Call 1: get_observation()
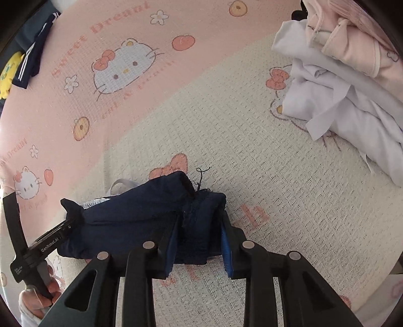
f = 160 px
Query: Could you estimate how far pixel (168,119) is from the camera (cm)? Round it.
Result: 21 cm
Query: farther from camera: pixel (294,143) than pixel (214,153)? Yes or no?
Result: No
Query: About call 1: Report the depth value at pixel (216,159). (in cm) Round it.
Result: 16 cm
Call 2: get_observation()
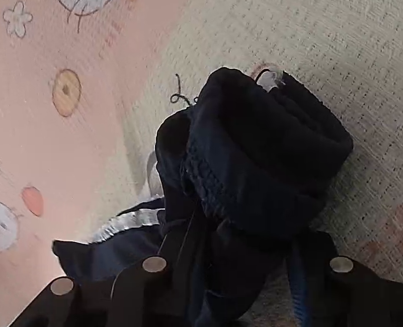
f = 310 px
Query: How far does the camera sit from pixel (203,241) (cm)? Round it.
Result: 10 cm
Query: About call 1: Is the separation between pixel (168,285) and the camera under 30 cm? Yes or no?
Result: Yes
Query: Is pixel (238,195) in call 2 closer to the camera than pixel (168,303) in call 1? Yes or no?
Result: Yes
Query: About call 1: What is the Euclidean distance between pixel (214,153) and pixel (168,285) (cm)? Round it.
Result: 14 cm
